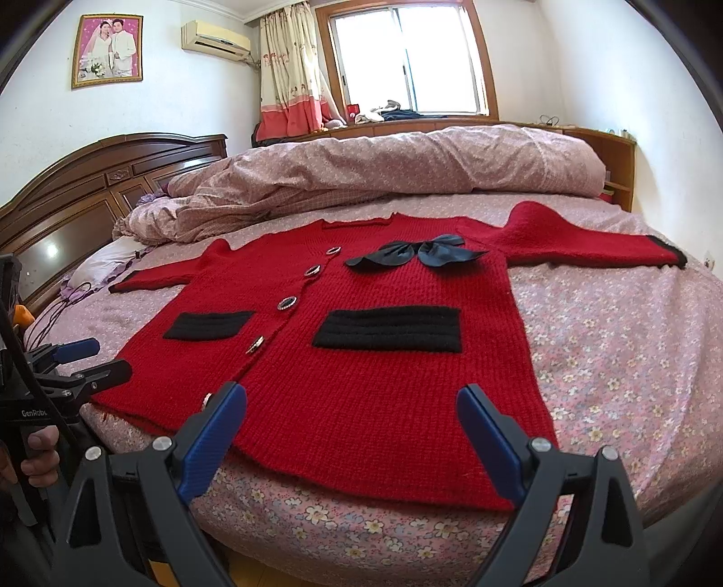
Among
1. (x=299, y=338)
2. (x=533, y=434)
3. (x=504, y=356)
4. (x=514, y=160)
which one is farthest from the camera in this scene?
(x=514, y=160)

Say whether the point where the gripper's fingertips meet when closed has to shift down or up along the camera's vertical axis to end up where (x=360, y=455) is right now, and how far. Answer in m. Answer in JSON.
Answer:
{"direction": "down", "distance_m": 0.044}

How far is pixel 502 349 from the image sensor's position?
17.8 centimetres

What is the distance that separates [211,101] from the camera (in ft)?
5.193

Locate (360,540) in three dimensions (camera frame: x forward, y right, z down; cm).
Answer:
(10.5, 0.7, 11.9)

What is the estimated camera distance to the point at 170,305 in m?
0.328

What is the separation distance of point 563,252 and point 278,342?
0.343 metres

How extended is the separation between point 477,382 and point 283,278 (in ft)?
0.829

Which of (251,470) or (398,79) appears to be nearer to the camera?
(251,470)

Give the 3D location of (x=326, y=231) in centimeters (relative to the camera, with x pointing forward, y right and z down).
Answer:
(48.7, -3.8, -13.8)

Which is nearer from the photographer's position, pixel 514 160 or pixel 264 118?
pixel 514 160

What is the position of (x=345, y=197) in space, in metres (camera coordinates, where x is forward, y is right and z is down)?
(0.637, -0.007, -0.268)

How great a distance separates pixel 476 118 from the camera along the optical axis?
183.4cm

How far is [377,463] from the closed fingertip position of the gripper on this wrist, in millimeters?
48

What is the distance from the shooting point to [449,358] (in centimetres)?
18.4

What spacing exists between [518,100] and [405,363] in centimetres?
292.8

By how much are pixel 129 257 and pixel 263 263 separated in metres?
0.718

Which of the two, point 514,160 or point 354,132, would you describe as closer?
point 514,160

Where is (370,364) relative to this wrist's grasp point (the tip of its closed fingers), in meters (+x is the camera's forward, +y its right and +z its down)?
(0.065, 0.015, 0.003)

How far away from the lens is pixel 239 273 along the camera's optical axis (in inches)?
15.13

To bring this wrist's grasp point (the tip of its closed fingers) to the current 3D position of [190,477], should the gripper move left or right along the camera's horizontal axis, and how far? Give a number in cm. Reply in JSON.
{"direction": "left", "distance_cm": 4.6}

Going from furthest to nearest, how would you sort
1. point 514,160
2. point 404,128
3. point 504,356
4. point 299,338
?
point 404,128, point 514,160, point 299,338, point 504,356

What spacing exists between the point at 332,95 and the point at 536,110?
6.544 feet

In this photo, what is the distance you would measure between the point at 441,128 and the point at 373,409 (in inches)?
92.12

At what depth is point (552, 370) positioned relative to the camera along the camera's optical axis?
15.9 centimetres

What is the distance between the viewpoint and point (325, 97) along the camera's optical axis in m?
2.056

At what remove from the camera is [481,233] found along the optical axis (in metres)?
0.347
